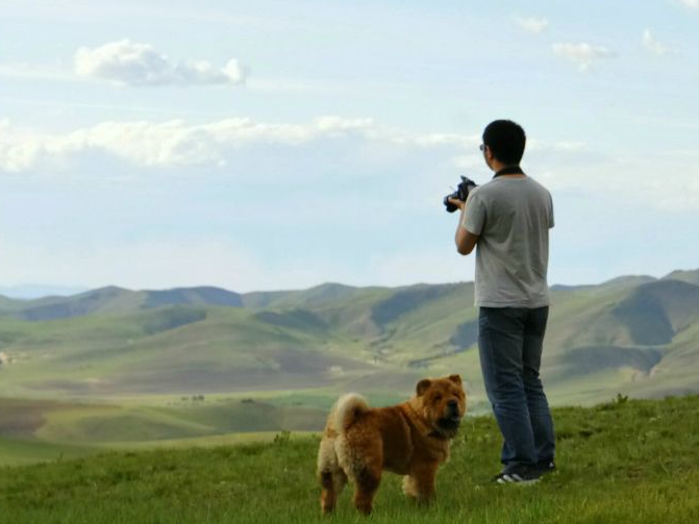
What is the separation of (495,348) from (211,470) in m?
7.73

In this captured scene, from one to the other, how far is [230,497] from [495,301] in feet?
16.8

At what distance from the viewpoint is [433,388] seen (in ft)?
40.5

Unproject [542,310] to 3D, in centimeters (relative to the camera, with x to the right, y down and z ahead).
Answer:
(189, 48, 1324)

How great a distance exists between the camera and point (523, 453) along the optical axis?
13.5m

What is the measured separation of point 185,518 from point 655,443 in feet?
21.3

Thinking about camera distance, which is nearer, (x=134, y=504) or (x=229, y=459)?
(x=134, y=504)

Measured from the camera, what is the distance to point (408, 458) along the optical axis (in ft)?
40.3

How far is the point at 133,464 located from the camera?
71.6 ft

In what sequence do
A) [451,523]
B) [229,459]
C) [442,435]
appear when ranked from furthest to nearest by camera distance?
[229,459] → [442,435] → [451,523]

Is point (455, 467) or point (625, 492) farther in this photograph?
point (455, 467)

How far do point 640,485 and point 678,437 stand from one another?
4.40 meters

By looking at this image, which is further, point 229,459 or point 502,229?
point 229,459

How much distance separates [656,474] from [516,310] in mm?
2948

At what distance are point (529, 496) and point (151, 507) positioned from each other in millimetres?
4973

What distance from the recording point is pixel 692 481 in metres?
13.3

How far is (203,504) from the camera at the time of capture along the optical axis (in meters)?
15.7

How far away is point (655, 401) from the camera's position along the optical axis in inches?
895

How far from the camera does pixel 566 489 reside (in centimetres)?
1319

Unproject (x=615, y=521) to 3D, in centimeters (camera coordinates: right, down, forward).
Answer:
(202, 197, 1028)

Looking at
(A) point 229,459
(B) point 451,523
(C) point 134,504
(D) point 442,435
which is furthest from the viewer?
(A) point 229,459

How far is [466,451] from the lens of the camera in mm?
18130

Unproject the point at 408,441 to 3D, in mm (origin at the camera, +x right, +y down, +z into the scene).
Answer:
(536, 1619, 12186)
